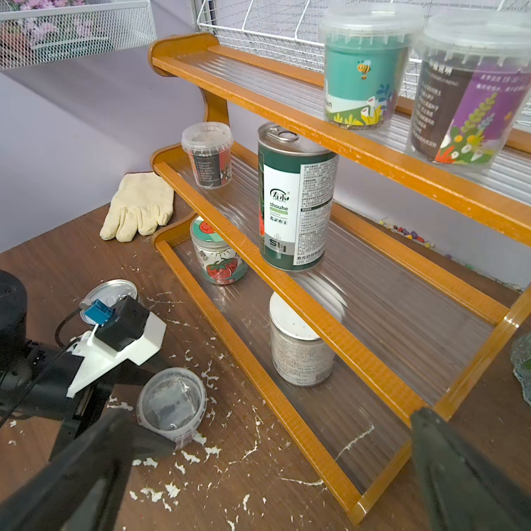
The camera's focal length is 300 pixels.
hmm, the short tin can located at (297, 164)... left of my hand or right?
In this image, the short tin can located at (297, 164) sits on the gripper's right.

Tell me how much farther the gripper must advance to line up with the short tin can located at (297, 164).
The remaining forward travel before the fingers are even with the short tin can located at (297, 164) is 17.9 cm.

Relative to the claw's center line in the wrist camera, how far up or down is the short tin can located at (297, 164)?
The up/down offset of the short tin can located at (297, 164) from the tool axis, in the end effector's frame, is 4.4 cm up.

